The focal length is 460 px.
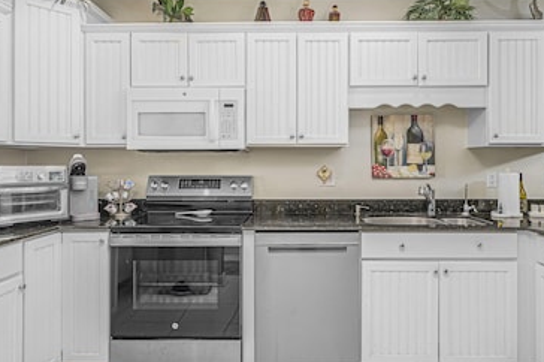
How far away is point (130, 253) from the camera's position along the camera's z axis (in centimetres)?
274

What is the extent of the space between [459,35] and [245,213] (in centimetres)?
186

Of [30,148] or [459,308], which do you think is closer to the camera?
[459,308]

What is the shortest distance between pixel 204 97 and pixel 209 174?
0.61 m

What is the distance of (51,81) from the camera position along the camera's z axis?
9.63ft

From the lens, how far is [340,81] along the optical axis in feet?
9.81

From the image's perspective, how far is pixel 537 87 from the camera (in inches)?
116

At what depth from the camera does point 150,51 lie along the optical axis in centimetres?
306

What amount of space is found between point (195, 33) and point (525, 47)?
85.4 inches

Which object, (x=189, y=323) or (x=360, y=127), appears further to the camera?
(x=360, y=127)

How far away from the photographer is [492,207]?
3.30m

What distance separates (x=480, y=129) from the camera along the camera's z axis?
309 cm

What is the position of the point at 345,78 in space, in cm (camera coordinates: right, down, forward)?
(49, -67, 299)

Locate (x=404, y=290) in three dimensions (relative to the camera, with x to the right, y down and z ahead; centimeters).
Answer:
(78, 64, 272)

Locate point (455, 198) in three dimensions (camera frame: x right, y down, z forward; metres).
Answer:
(1.33, 0.12, 3.31)

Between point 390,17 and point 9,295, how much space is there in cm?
293

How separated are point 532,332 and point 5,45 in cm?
347

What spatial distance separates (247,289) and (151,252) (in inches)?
23.4

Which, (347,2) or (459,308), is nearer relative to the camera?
(459,308)

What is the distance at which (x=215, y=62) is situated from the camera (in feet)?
9.96

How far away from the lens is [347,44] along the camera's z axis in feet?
9.80
